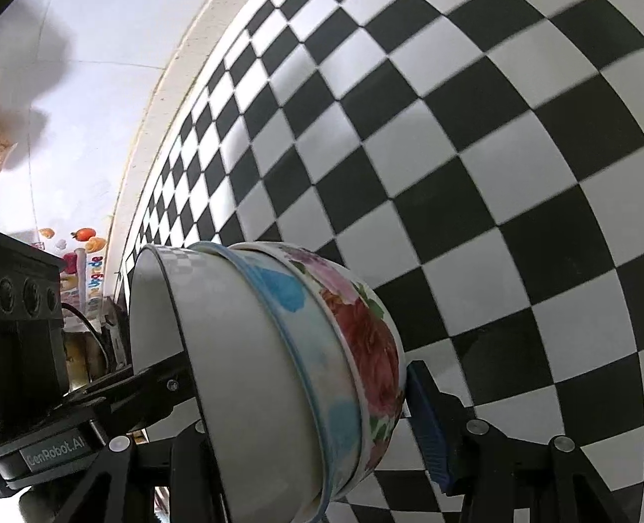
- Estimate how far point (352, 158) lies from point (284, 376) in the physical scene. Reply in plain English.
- They're about 12.8cm apart.
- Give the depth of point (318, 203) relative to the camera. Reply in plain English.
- I'd say 18.1cm.
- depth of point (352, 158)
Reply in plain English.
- 16.1cm, roughly.
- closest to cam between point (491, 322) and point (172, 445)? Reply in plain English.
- I'd say point (172, 445).
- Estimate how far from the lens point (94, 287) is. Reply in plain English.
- That's 76.0cm.
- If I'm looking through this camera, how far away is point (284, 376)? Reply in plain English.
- I'd estimate 6.7cm.
